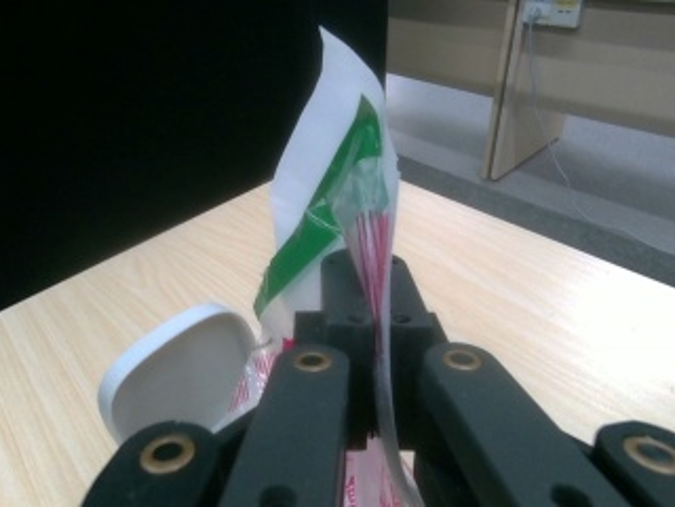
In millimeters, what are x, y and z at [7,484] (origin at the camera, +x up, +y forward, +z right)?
(-168, 320, -240)

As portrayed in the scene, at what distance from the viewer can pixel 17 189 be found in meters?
0.655

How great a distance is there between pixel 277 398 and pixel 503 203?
1.772 metres

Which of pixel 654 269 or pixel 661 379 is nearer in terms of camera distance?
pixel 661 379

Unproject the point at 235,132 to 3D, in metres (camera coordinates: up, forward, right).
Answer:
(0.242, 0.906, -0.205)

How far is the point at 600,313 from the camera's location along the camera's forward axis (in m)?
0.428

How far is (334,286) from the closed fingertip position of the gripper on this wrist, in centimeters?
1.9

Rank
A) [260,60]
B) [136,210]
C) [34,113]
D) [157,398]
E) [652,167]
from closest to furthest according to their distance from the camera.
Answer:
1. [157,398]
2. [34,113]
3. [136,210]
4. [260,60]
5. [652,167]

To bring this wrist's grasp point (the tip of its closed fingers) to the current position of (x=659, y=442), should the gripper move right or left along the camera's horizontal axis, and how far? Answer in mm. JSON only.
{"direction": "right", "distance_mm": 36}

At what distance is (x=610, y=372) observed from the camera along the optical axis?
0.377m

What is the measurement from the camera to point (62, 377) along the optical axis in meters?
0.395

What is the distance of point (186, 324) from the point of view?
0.629 feet

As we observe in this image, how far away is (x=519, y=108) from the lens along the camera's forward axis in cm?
171.3

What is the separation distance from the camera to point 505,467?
0.165 feet

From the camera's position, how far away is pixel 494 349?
1.309ft

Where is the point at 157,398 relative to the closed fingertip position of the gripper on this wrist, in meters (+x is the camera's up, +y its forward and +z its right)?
(-0.056, 0.082, -0.082)

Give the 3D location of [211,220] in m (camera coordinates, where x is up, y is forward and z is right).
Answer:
(0.042, 0.582, -0.161)

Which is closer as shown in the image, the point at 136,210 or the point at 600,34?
the point at 136,210

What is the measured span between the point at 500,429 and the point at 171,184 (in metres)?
0.866

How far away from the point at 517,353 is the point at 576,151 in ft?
6.184

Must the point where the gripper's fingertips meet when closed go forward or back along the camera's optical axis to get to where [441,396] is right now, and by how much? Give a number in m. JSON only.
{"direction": "back", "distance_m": 0.048}

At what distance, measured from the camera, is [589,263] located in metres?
0.482

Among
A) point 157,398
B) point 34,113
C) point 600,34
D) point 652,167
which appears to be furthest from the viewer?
point 652,167

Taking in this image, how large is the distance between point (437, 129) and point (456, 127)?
0.307 ft

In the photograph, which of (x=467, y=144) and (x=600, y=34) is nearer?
(x=600, y=34)

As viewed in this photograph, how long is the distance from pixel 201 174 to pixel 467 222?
1.802 feet

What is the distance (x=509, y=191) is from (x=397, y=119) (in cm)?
83.0
